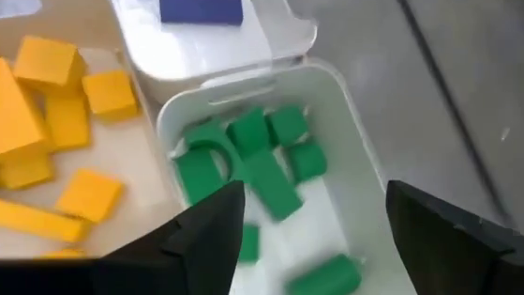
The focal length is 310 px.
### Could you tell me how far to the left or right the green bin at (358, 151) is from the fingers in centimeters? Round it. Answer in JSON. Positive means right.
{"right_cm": 4}

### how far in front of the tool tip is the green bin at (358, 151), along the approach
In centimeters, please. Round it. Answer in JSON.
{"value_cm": 13}

